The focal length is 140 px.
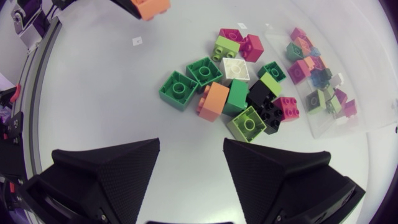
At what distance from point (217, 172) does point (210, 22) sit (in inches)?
9.56

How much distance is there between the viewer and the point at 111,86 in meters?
0.166

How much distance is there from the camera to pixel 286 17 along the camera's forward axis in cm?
30.6

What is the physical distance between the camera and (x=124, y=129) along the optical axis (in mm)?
149

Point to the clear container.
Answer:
[367, 93]

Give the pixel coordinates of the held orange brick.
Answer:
(149,7)

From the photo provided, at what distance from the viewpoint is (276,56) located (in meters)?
0.221

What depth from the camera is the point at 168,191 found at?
0.131 m

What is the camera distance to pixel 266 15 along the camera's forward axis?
28.0 centimetres

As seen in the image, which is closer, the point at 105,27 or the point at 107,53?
the point at 107,53

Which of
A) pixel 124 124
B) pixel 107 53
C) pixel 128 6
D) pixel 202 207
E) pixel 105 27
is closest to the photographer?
pixel 128 6

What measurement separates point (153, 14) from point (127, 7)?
2.8cm

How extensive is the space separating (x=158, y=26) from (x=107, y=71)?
0.379 ft

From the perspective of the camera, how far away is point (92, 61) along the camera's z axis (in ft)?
0.578

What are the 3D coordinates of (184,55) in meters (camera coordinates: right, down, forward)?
(-0.012, -0.070, 0.194)

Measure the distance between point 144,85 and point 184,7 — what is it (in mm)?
197

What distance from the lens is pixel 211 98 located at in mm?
140

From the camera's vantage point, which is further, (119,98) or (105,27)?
(105,27)

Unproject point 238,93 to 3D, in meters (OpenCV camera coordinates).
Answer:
(0.048, -0.012, 0.145)
